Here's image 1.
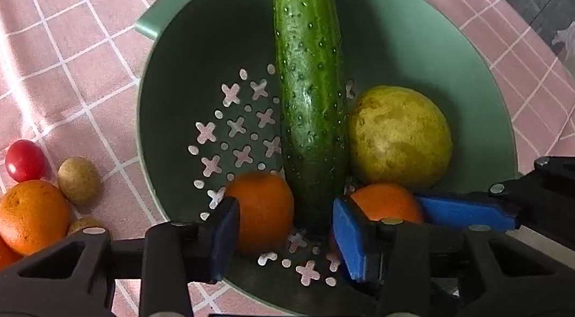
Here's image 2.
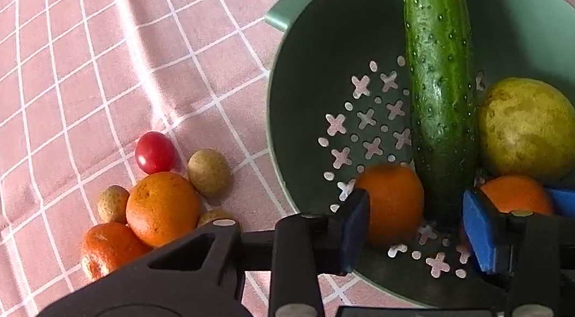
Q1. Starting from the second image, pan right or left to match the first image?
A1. right

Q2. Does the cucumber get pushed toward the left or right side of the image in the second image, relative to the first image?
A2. right

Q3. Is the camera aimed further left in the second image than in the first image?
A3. yes

